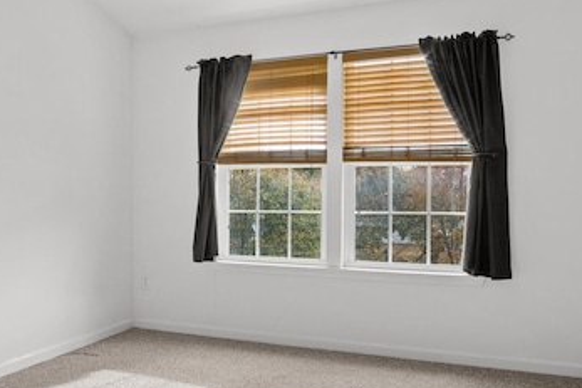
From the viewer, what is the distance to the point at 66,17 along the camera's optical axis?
4236 millimetres

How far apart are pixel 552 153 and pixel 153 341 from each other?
2970mm

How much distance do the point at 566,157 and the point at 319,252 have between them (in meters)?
1.70

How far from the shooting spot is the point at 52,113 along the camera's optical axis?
4.11m

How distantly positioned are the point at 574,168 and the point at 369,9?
1645mm

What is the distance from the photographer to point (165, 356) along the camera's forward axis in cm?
423

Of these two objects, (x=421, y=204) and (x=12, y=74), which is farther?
(x=421, y=204)

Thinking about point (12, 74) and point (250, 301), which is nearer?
point (12, 74)

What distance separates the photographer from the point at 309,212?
15.5 ft

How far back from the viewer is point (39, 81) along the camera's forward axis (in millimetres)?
3977

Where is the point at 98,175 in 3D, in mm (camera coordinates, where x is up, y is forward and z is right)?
(138, 4600, -1458)

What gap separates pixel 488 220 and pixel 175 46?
104 inches

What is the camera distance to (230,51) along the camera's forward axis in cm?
478

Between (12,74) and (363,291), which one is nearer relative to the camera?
(12,74)

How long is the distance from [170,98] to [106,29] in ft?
2.38

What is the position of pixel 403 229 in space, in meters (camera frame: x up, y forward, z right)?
(-0.24, 4.52, 0.76)

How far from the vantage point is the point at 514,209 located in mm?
4154

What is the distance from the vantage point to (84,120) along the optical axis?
4.45m

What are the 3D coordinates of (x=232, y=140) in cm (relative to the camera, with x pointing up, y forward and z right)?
(41, 483, -46)

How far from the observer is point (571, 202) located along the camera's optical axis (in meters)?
4.07

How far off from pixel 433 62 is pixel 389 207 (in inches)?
40.1
